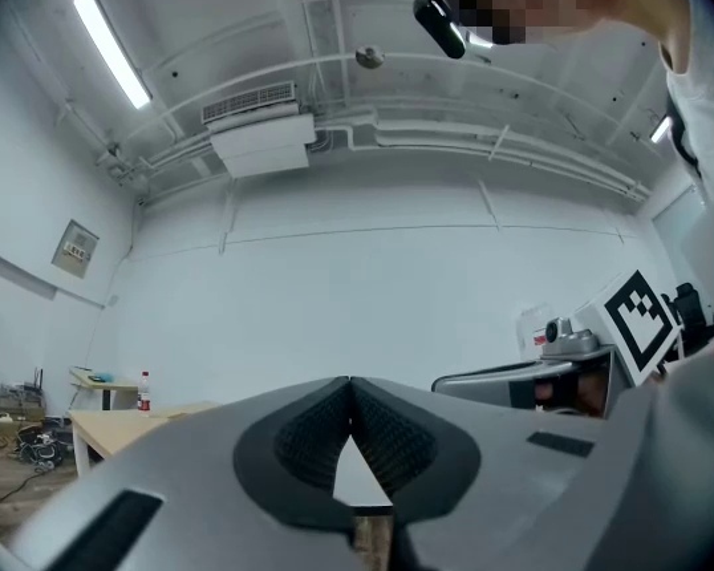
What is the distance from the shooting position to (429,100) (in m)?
1.505

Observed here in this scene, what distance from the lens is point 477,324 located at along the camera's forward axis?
1365mm

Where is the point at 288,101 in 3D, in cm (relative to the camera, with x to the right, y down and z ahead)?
(-55.1, -150.7, 123.5)

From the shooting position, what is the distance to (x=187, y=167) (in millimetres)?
1871

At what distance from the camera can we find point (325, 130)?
5.502ft

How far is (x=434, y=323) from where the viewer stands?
1386 mm

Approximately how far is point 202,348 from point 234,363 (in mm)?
348

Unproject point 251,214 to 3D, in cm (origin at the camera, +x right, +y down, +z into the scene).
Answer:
(-108.9, -73.4, 185.6)

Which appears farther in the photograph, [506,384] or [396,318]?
[396,318]

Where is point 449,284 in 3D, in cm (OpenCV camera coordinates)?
(71.8, -0.3, 148.7)

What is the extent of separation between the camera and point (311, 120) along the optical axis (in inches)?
54.06

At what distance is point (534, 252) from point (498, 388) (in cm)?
222.1

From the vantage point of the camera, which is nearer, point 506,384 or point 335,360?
point 506,384

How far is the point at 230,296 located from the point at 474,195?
255.1 centimetres

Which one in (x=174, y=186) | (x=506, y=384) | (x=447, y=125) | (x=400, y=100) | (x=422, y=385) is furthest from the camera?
(x=174, y=186)

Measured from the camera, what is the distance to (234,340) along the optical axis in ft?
4.527

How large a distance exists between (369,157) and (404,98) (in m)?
0.748

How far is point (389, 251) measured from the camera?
161.1cm

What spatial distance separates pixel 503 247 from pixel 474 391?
6.539 ft

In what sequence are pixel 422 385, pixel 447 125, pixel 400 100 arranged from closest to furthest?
pixel 422 385 < pixel 447 125 < pixel 400 100

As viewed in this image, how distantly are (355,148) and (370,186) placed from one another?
428 mm

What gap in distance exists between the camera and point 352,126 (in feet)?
4.730

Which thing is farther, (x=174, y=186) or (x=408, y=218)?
(x=174, y=186)
